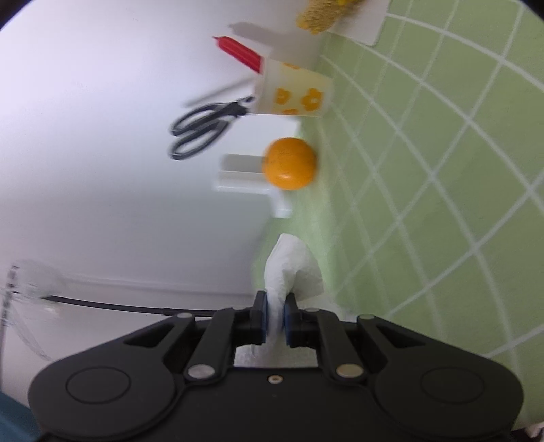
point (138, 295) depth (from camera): 27.7 inches
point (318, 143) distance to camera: 10.7 inches
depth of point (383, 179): 6.2 inches
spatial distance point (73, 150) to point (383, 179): 17.9 inches
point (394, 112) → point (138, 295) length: 32.0 inches
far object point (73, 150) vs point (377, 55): point (73, 150)
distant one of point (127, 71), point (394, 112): point (127, 71)
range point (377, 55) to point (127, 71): 11.7 inches
